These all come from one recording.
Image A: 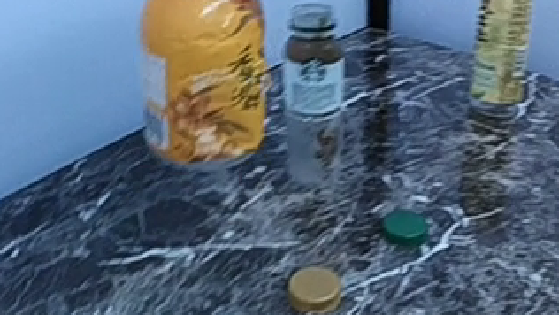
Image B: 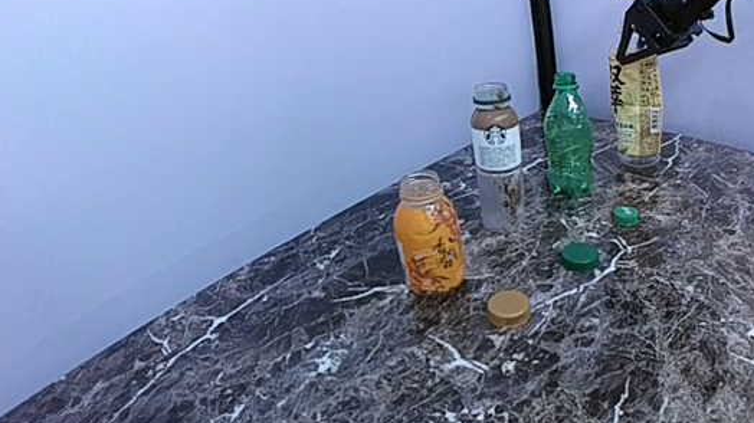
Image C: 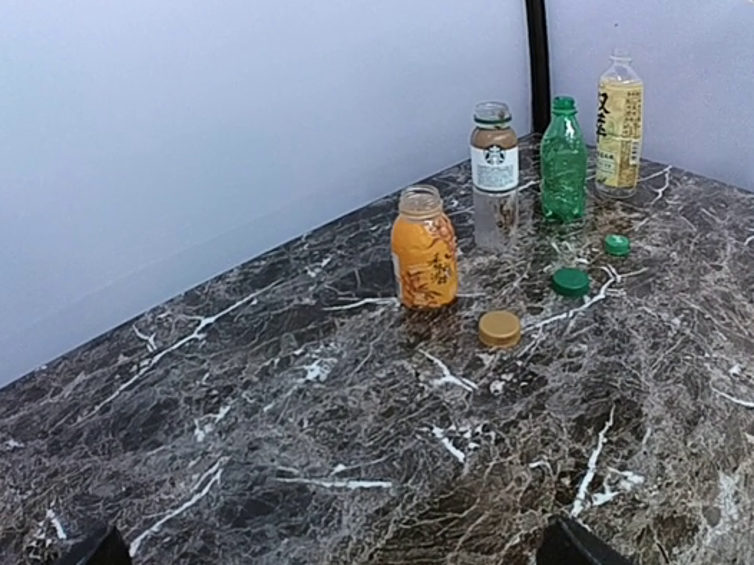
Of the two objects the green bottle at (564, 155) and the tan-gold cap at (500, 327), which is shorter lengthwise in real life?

tan-gold cap

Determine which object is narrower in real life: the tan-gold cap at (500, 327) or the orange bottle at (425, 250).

tan-gold cap

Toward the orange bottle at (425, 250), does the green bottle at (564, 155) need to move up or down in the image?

down

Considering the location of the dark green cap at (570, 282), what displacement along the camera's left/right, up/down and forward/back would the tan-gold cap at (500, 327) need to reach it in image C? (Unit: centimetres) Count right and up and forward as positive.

[9.2, 4.3, 3.4]

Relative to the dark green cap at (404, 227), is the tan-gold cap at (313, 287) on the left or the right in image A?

left

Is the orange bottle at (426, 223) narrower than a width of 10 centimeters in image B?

yes

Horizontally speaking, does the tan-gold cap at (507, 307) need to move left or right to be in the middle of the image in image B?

left

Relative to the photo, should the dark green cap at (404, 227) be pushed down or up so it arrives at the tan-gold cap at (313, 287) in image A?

down

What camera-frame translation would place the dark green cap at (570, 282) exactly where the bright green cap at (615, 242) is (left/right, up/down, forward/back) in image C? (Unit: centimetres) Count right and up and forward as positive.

[8.6, 4.7, 4.1]

